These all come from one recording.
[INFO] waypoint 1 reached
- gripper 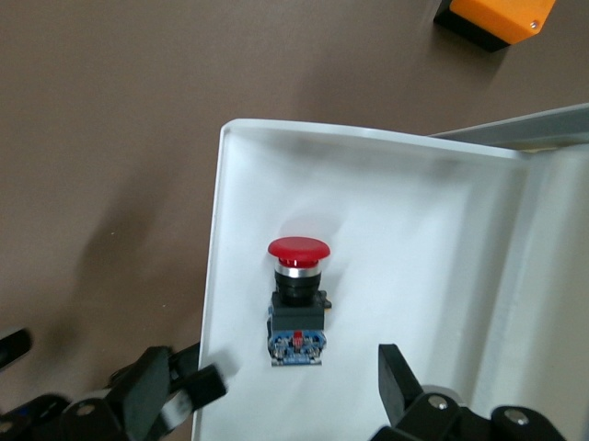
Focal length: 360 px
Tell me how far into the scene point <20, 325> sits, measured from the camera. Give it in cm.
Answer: The camera is 38.3 cm from point <20, 325>.
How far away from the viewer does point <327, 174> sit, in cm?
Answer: 23.7 cm.
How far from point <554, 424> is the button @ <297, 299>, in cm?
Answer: Somewhere around 15.4 cm.
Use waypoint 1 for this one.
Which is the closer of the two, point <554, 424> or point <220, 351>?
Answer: It looks like point <554, 424> is nearer.
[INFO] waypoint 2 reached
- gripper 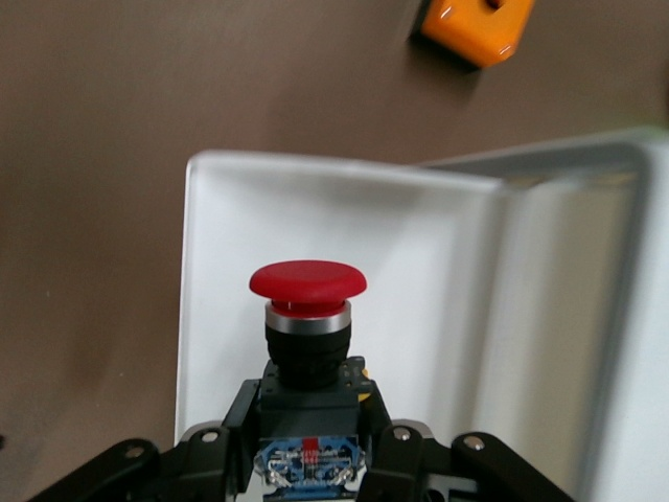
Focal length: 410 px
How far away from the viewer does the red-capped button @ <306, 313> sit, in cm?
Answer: It's roughly 13.0 cm from the lens.
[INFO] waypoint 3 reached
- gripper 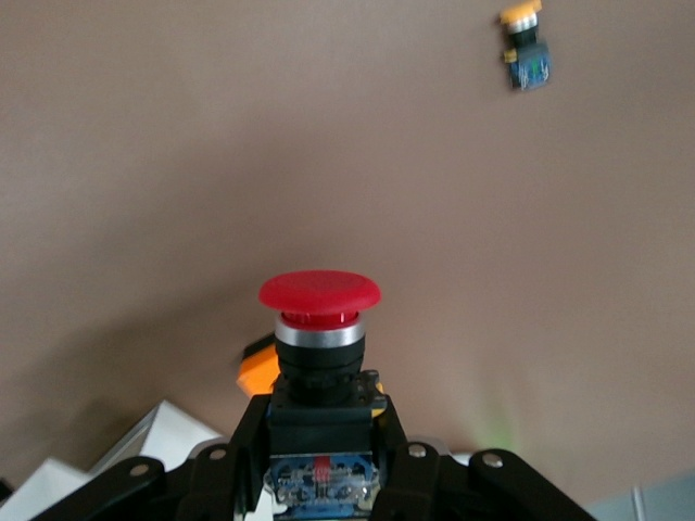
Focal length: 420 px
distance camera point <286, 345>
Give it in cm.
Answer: Point <286, 345> sits about 13.3 cm away.
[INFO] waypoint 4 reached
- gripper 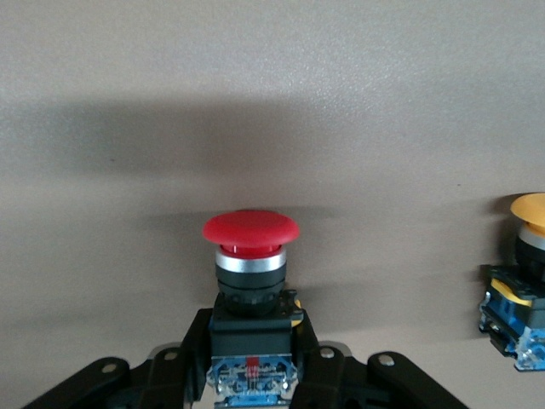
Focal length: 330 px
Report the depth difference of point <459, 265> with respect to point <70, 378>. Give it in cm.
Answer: It's 5.9 cm farther away.
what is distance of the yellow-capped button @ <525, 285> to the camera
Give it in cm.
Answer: Roughly 14.6 cm from the viewpoint.
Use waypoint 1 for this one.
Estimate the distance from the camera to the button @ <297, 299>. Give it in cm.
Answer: About 22.8 cm.
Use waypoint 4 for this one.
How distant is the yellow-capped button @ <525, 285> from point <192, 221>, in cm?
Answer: Approximately 15.2 cm.
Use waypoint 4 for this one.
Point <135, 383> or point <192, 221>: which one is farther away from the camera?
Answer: Point <192, 221> is deeper.
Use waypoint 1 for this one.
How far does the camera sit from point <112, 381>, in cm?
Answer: Depth: 36.7 cm.
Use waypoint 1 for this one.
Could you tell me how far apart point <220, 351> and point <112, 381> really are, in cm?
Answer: roughly 18.9 cm
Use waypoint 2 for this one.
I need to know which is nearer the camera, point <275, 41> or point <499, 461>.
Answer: Point <499, 461> is nearer.
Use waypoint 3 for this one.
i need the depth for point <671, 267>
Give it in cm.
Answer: It's 58.0 cm away.
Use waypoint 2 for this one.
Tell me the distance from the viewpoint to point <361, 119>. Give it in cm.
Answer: About 39.2 cm from the camera.
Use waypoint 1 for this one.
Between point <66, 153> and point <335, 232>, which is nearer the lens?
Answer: Point <335, 232>, it seems.
